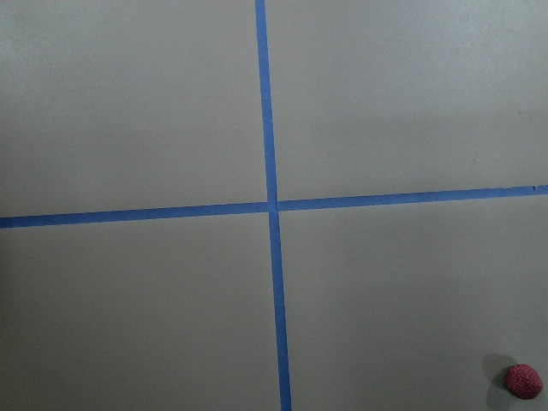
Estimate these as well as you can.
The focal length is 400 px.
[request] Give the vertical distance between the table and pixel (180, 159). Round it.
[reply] It's 0 inches up.
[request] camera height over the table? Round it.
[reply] It's 15 inches up.
